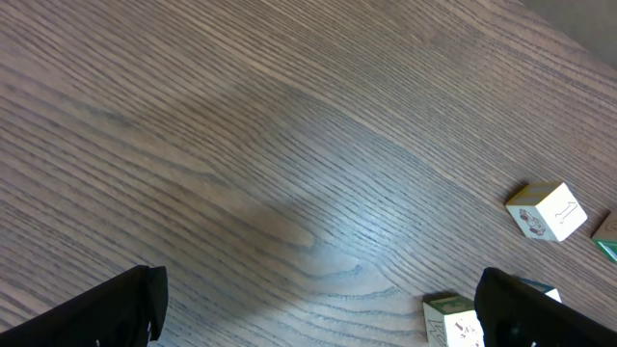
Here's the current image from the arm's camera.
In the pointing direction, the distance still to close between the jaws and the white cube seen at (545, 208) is 110 millimetres.
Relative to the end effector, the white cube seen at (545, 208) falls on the right.
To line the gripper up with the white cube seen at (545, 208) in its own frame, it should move 161 millimetres right and 42 millimetres down.
